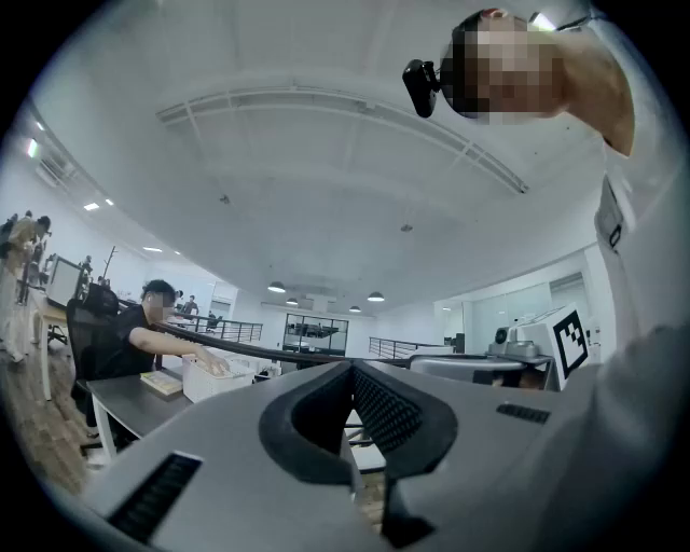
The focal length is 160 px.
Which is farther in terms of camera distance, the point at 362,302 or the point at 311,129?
the point at 362,302

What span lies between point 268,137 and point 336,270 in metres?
3.749

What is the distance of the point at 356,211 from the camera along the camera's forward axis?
298.8 centimetres

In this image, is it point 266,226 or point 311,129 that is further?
point 266,226

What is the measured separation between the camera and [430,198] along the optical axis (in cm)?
247.9

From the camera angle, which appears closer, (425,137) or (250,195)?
(425,137)

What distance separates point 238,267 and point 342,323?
5.007m

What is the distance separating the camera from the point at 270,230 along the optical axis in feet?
11.872

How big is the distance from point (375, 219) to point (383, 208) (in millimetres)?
296

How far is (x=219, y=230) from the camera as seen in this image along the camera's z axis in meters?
3.058

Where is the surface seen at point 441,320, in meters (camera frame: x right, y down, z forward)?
(2.606, 1.181, 3.943)

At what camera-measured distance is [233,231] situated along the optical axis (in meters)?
3.484

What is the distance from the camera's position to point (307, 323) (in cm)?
737.8

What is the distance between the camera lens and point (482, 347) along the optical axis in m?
3.399

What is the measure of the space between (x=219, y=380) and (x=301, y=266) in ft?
15.189

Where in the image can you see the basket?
(205,377)

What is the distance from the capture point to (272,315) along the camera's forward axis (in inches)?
287.63

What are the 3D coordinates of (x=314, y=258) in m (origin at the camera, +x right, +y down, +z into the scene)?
(-0.867, -0.535, 4.523)
